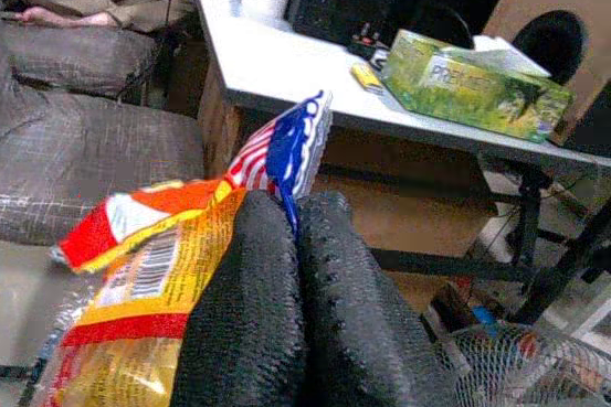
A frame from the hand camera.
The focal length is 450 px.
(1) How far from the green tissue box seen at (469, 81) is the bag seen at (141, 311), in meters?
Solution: 0.480 m
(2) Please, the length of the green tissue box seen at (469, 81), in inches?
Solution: 8.4 in
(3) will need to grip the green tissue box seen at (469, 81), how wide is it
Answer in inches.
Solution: 3.3 in
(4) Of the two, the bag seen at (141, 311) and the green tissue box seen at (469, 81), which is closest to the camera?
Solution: the bag
